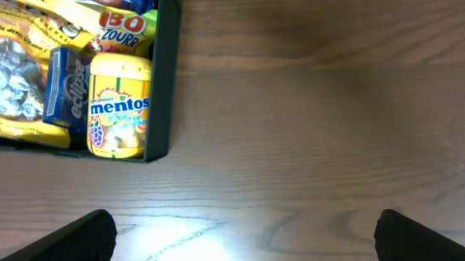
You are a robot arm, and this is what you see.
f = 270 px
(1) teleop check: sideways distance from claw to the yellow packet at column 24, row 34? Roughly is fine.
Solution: About 211 mm left.
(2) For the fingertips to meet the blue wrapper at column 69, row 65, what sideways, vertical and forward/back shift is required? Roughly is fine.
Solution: Estimate: 171 mm left, 24 mm up and 189 mm forward.
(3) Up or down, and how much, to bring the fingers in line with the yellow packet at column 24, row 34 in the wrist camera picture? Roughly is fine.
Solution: Looks like 52 mm up.
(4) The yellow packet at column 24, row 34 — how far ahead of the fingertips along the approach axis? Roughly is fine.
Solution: 196 mm more.
